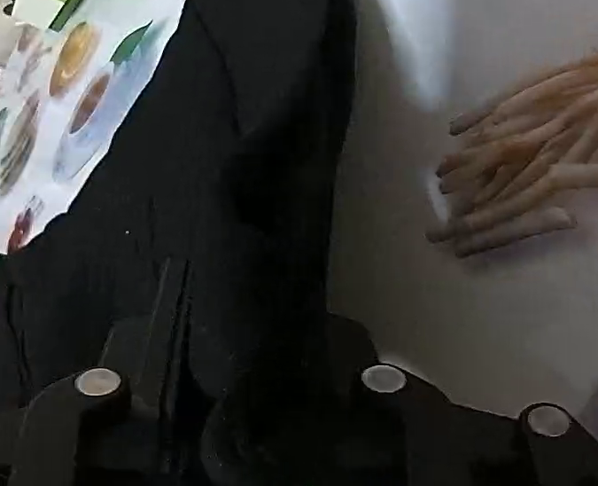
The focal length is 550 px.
proximity winner point (365, 77) vs point (482, 255): point (482, 255)
the worktop at (546, 3) distance from viewpoint: 11.3 centimetres
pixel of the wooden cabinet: can't see any wooden cabinet
